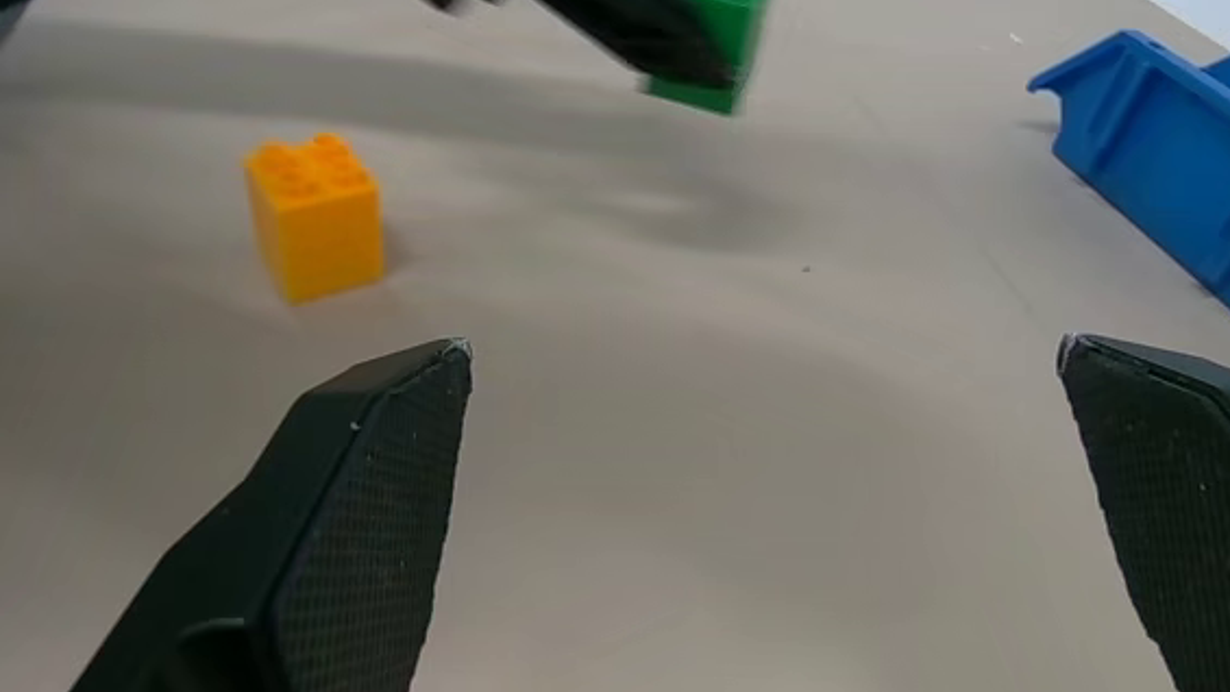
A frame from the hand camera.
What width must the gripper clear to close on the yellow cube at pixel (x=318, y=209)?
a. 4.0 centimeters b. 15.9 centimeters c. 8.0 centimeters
a. 4.0 centimeters
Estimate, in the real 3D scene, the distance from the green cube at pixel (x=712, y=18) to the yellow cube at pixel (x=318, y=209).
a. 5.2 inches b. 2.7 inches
a. 5.2 inches
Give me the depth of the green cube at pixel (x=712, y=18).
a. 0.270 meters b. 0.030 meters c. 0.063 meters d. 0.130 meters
a. 0.270 meters
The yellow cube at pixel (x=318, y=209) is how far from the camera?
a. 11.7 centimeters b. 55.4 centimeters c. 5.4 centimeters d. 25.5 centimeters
d. 25.5 centimeters
